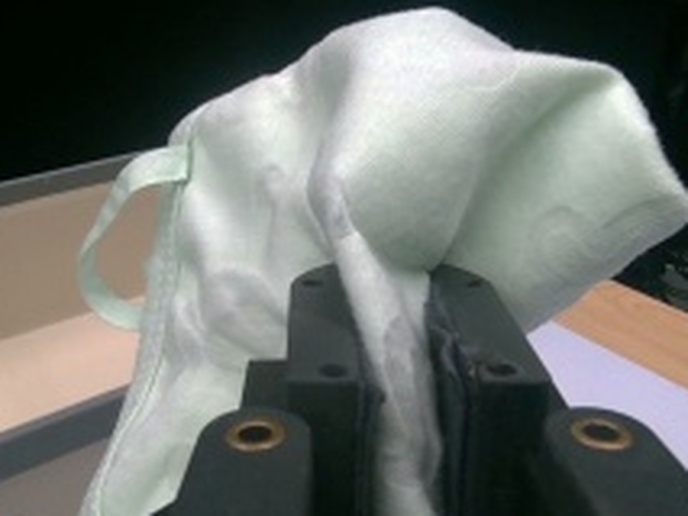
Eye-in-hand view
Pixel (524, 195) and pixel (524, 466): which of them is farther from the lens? Pixel (524, 195), it's more distant.
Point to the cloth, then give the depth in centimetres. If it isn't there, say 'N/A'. (418, 182), 9.3 centimeters
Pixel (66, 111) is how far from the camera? I'd say 107.8 centimeters.
